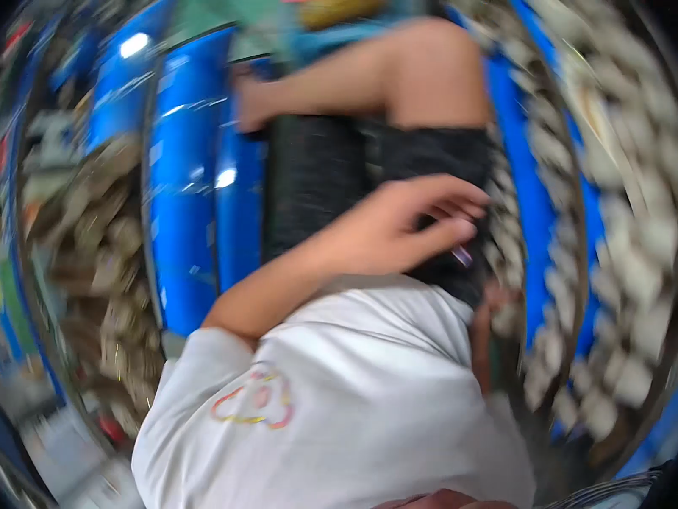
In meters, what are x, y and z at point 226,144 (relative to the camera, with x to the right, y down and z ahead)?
(-0.327, -0.326, 0.662)

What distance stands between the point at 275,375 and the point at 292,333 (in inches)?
2.46

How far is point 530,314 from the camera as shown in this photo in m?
0.557

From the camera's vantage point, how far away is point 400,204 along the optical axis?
0.718 feet

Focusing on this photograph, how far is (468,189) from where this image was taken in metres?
0.221

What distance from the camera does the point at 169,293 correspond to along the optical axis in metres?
0.873

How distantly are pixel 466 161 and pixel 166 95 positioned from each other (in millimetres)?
1008

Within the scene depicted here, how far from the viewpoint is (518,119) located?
44.8 cm

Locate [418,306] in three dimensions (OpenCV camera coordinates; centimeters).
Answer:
(10.4, 6.7, 32.3)

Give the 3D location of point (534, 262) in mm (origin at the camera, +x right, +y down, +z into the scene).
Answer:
(506, 19, 531)

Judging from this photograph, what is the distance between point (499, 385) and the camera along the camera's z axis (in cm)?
94.2

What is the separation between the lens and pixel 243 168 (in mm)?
1058

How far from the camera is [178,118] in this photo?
0.664 meters

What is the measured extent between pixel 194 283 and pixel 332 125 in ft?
2.525

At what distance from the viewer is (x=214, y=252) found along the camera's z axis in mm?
735
